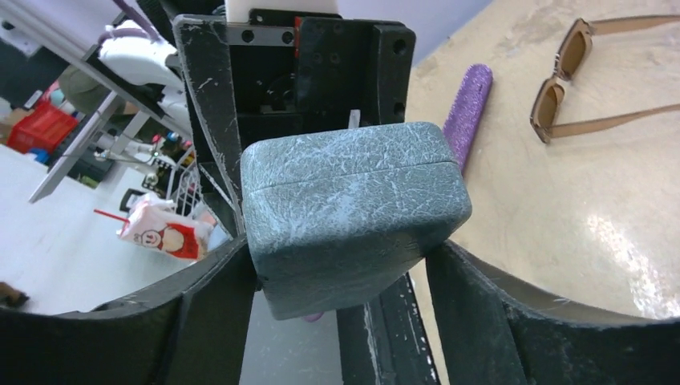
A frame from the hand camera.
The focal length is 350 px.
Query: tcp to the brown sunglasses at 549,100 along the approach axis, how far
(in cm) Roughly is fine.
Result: 25 cm more.
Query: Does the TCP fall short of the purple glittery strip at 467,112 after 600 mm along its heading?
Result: No.
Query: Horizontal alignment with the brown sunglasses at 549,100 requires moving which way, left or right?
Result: Right, that's it.
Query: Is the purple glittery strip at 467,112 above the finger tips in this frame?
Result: Yes.
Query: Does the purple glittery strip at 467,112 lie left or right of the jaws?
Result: Confirmed: right.
